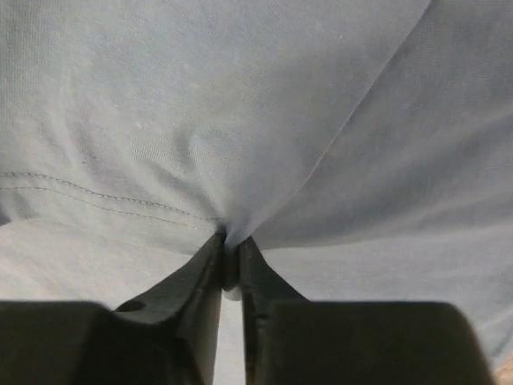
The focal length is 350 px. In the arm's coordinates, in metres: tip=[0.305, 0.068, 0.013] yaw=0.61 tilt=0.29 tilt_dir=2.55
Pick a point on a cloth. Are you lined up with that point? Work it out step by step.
Cloth: pixel (335, 125)
Going straight down, the gripper lands at: (231, 242)
Error right in the picture: about 0.036 m
Error up in the picture: about 0.054 m
Picture right, in the arm's axes = (cos(yaw), sin(yaw)) = (cos(0.61), sin(0.61)) = (0.820, 0.573)
Picture up, in the arm's axes = (-sin(yaw), cos(yaw)) = (-0.573, 0.820)
Move = error right * picture right + error up * picture up = 0.036 * (0.820, 0.573) + 0.054 * (-0.573, 0.820) = (-0.001, 0.065) m
Target = tip + move = (0.305, 0.068) + (-0.001, 0.065) = (0.304, 0.133) m
Distance to move = sqrt((-0.001)^2 + 0.065^2) = 0.065 m
Lined up (within 0.02 m)? 0.065 >= 0.02, so no
